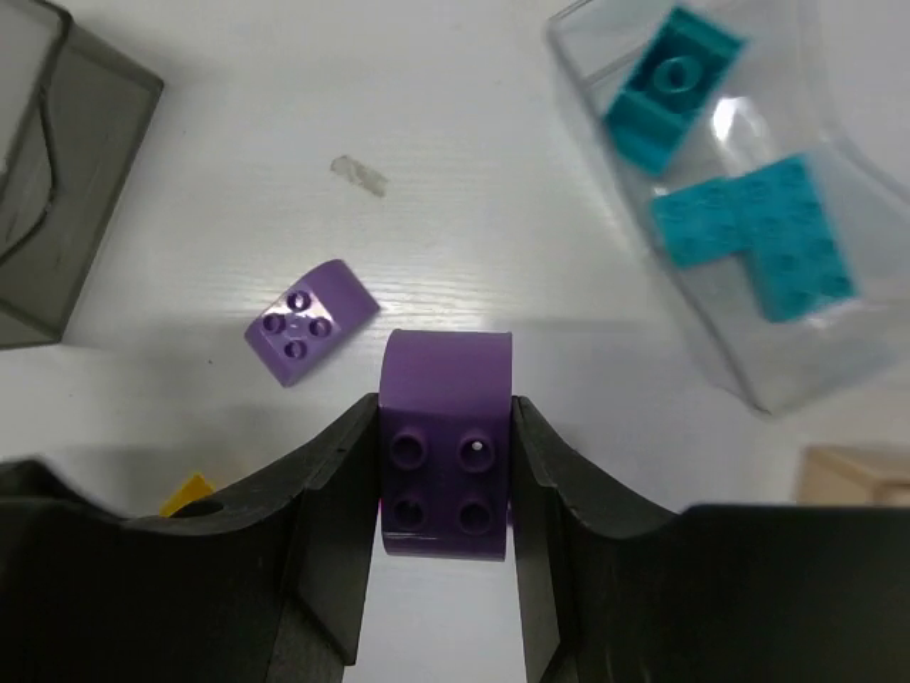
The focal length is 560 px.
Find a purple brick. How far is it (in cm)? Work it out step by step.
Position in the image: (447, 380)
Edges: (440, 556), (447, 334)
Size in pixels = sqrt((447 - 440)^2 + (556 - 334)^2) = 222 px
True size: about 5.5 cm
Depth = focal length * true size / size in pixels = 560 * 5.5 / 222 = 13.9 cm
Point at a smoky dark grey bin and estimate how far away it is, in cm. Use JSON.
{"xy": [77, 100], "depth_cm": 24.0}
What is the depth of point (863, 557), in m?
0.032
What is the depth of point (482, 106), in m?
0.261
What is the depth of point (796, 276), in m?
0.225
